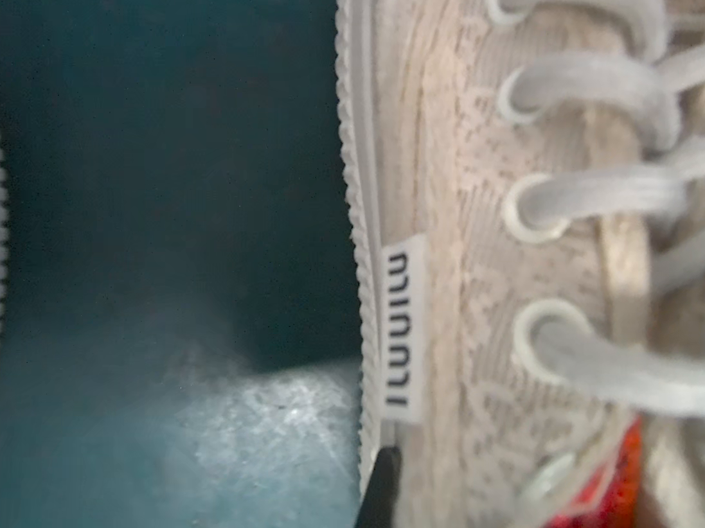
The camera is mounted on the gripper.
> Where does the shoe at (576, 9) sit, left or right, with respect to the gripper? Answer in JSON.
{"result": "right"}
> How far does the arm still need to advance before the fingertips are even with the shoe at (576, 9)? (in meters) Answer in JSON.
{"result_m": 0.028}
